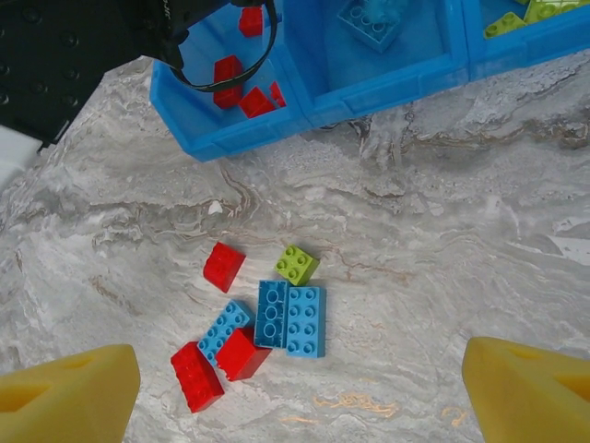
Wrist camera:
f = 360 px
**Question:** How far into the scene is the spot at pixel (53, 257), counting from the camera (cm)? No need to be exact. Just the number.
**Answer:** 57

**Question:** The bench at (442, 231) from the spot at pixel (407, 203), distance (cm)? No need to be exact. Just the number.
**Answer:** 4

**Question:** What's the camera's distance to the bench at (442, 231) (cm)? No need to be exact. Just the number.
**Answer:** 32

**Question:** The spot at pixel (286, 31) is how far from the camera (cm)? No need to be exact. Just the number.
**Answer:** 32

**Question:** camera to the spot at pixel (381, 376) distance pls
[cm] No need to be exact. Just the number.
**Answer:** 31

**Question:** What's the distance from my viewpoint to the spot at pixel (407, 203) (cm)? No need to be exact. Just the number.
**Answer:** 34

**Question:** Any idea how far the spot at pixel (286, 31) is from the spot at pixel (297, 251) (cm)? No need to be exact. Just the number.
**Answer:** 20

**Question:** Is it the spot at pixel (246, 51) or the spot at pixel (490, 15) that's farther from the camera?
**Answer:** spot at pixel (246, 51)

